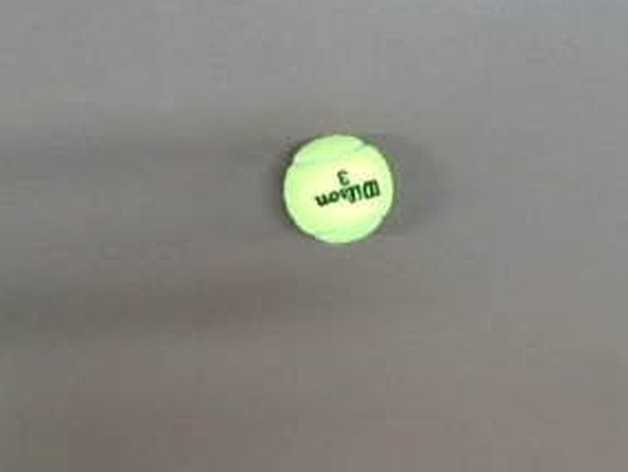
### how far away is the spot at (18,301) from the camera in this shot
62.0cm

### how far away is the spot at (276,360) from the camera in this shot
61.7cm

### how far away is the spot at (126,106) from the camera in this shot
57.9cm

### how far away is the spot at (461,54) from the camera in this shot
55.4cm

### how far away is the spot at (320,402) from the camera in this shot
62.3cm

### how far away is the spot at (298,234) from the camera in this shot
59.3cm

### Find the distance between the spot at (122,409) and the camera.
63.6cm

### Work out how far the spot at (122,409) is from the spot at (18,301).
10.8cm

